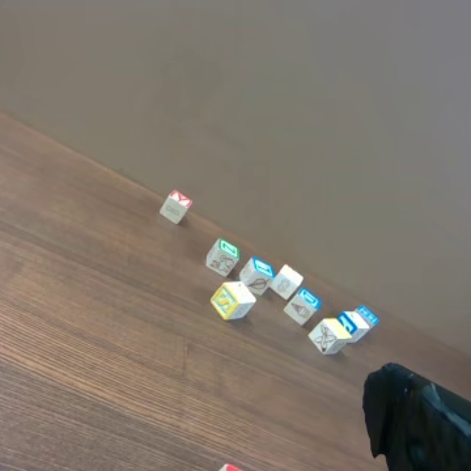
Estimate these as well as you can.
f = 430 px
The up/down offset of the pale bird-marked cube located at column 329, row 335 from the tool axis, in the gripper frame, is 0.248 metres down.
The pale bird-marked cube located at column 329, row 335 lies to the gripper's right.
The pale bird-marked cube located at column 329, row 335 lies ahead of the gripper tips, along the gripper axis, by 0.321 metres.
